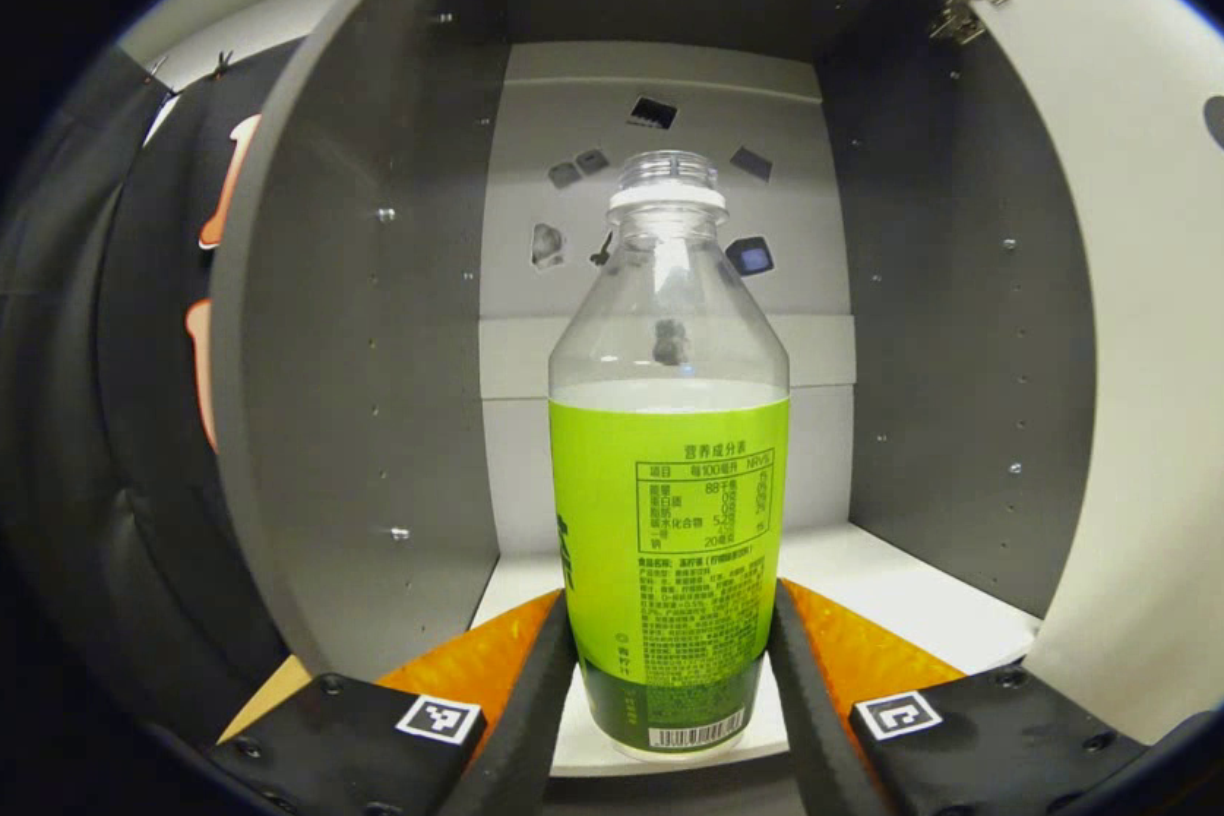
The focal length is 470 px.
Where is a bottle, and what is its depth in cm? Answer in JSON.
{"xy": [667, 363], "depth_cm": 9.7}
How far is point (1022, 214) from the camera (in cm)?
19.5
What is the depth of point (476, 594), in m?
0.293
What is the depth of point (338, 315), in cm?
15.3
